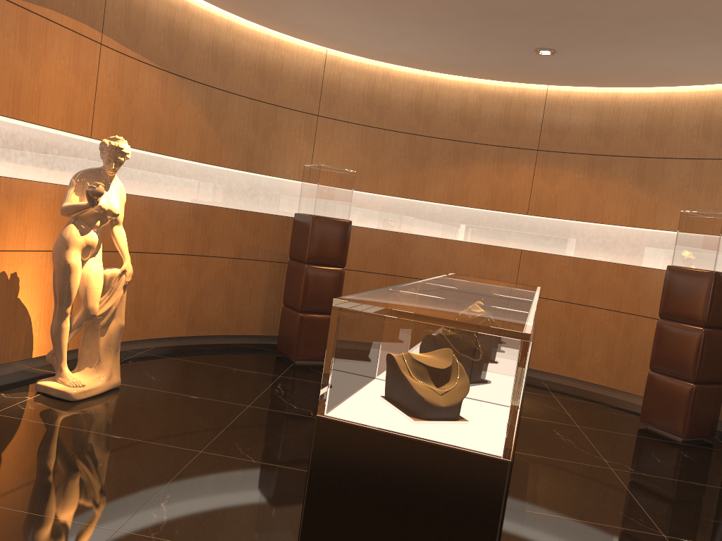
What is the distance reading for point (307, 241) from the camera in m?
6.15

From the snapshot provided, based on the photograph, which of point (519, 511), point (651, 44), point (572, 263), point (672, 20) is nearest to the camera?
point (519, 511)

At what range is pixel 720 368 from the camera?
5.46 meters

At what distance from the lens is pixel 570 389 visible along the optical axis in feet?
22.5

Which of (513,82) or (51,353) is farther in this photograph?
(513,82)

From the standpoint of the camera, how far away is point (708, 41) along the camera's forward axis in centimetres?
502

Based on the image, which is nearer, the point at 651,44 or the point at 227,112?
the point at 651,44

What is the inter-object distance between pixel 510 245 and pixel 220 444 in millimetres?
4498

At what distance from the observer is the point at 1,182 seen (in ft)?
14.1

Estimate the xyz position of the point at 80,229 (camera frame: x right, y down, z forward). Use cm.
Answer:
(-191, -28, 425)

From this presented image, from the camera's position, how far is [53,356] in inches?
175

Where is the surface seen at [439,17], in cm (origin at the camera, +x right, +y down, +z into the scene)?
(67, -216, 533)

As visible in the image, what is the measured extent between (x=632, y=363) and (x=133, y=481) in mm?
5300

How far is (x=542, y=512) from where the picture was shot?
3537 millimetres

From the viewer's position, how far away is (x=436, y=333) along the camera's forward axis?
1852 mm

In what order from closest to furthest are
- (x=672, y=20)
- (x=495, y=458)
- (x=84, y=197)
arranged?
(x=495, y=458)
(x=84, y=197)
(x=672, y=20)

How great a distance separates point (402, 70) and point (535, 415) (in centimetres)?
408

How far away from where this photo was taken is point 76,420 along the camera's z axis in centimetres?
393

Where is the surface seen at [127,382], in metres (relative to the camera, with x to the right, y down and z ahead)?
(-1.82, 0.87, 4.87)

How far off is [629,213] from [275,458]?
4.82m

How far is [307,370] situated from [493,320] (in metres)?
4.28

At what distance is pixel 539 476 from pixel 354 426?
2.62m

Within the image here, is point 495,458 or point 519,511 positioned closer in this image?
point 495,458
